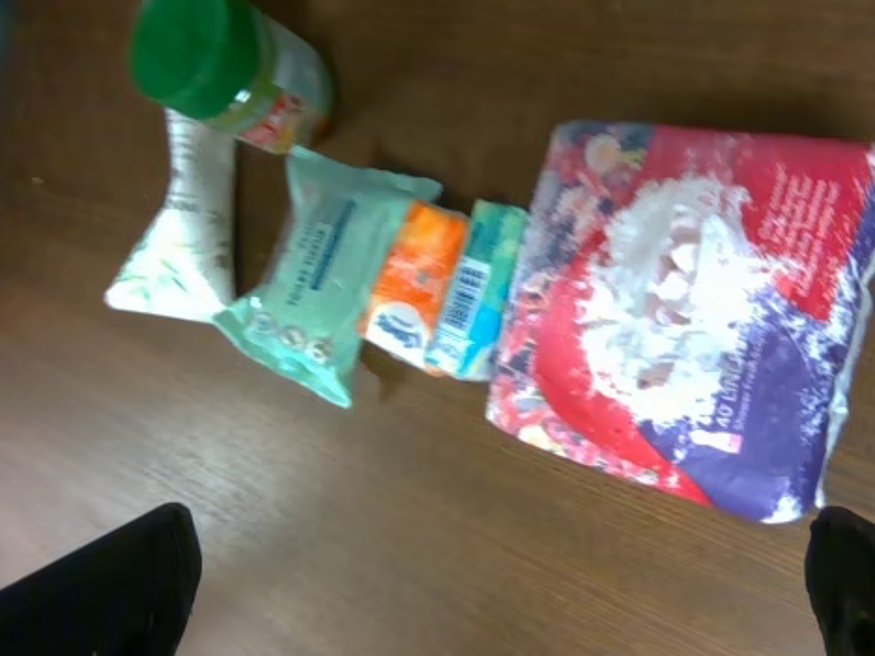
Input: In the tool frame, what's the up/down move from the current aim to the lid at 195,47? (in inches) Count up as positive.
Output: +2.7
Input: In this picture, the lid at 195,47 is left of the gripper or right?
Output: left
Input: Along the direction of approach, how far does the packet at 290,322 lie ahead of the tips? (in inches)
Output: 7.8
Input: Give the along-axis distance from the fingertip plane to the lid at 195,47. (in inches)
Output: 9.5
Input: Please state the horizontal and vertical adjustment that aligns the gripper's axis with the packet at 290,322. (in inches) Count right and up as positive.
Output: [-4.0, -2.1]
